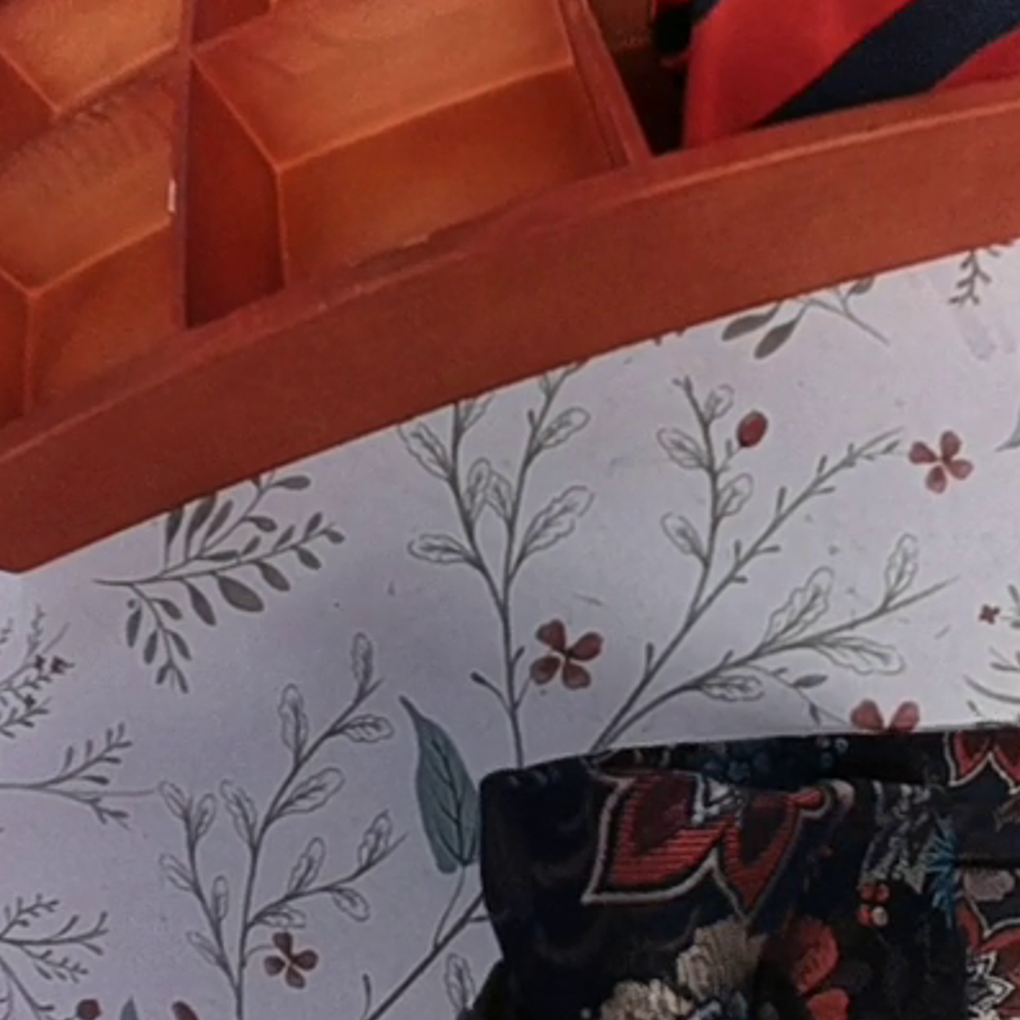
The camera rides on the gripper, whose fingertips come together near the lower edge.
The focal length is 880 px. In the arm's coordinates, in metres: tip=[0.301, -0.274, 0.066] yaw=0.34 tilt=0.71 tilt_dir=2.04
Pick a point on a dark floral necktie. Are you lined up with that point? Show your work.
Dark floral necktie: at (782, 946)
Where the gripper would land if it went straight down: (680, 919)
Offset right in the image ≈ 0.016 m
Offset up in the image ≈ 0.007 m, after correcting for the viewing angle (in raw pixels, the point is below the landing spot)
Image right, in the arm's axes = (cos(yaw), sin(yaw)) = (cos(0.34), sin(0.34)) = (0.943, 0.333)
Image up, in the arm's axes = (-sin(yaw), cos(yaw)) = (-0.333, 0.943)
Move = offset right × image right + offset up × image up = 0.016 × (0.943, 0.333) + 0.007 × (-0.333, 0.943) = (0.013, 0.012) m
New position = tip + move = (0.301, -0.274) + (0.013, 0.012) = (0.314, -0.262) m
Distance to move = √(0.013² + 0.012²) = 0.018 m
Lined up (within 0.02 m)? 0.018 < 0.02, so yes
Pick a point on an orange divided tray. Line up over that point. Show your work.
Orange divided tray: at (268, 206)
Where the gripper would land if it went straight down: (680, 919)
Offset right in the image ≈ -0.098 m
Offset up in the image ≈ 0.158 m
Image right, in the arm's axes = (cos(yaw), sin(yaw)) = (cos(0.34), sin(0.34)) = (0.943, 0.333)
Image up, in the arm's axes = (-sin(yaw), cos(yaw)) = (-0.333, 0.943)
Move = offset right × image right + offset up × image up = -0.098 × (0.943, 0.333) + 0.158 × (-0.333, 0.943) = (-0.145, 0.116) m
New position = tip + move = (0.301, -0.274) + (-0.145, 0.116) = (0.156, -0.158) m
Distance to move = √((-0.145)² + 0.116²) = 0.186 m
Lined up before moving (within 0.02 m)? 0.186 ≥ 0.02, so no
